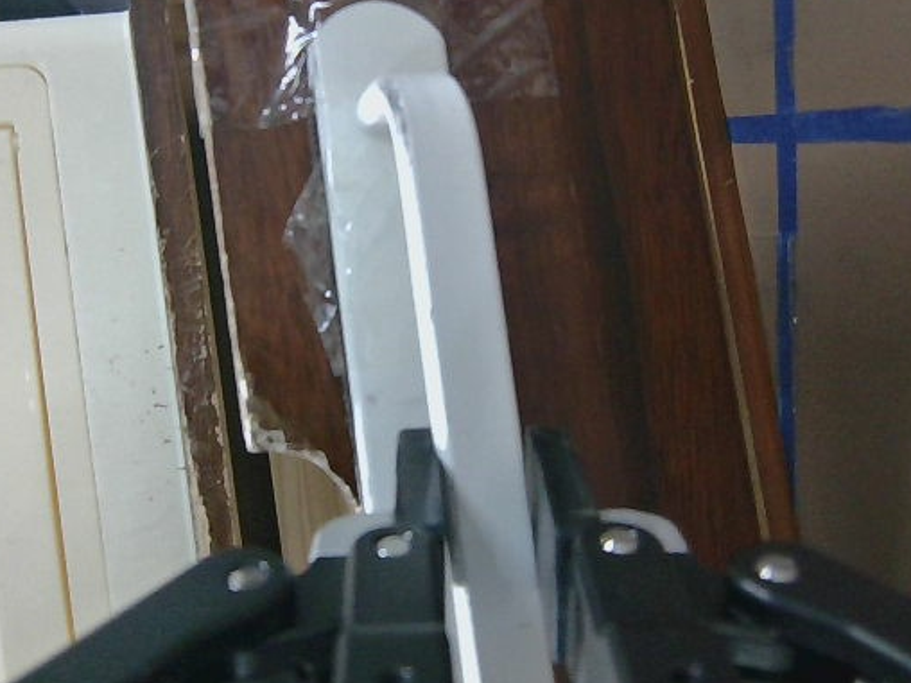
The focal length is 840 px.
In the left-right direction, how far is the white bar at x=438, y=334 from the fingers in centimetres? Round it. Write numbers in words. One centimetre to the left.
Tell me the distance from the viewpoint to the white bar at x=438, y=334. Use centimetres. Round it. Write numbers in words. Fourteen centimetres.
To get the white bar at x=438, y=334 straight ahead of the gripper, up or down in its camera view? Up.
